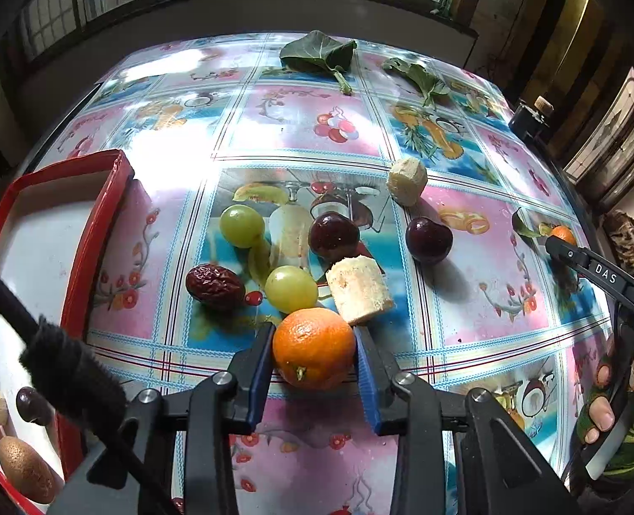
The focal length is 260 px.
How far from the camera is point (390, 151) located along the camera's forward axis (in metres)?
0.21

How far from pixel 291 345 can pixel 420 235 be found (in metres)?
0.10

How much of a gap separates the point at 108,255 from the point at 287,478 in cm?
17.3

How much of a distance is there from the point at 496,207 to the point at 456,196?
50 millimetres

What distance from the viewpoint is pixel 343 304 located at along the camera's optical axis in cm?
12.1

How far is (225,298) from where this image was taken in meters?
0.12

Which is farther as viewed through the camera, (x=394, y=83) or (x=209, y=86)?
(x=394, y=83)

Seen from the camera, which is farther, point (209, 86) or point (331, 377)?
point (209, 86)

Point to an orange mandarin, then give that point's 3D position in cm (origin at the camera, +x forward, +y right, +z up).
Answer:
[313,348], at (9.5, -0.1, -3.5)

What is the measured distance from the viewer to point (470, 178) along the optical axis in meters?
0.21

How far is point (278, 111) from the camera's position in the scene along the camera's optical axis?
0.716 feet

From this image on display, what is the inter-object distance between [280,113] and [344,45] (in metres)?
0.18

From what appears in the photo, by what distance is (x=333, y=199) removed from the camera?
0.17 m

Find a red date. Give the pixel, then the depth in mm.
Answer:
[214,288], 116 mm

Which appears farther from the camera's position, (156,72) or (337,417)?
(156,72)

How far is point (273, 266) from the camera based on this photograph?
14.5cm

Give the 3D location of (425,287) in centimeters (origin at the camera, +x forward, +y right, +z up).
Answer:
(15.0, 6.7, -1.8)

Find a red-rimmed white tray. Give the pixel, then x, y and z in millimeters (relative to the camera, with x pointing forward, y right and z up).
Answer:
(120, 177), at (138, -139, 58)

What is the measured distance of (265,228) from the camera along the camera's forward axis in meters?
0.14

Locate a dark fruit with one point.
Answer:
(30, 405)

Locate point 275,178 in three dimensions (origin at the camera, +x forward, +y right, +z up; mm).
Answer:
(175, -29, 55)

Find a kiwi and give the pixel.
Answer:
[26, 468]
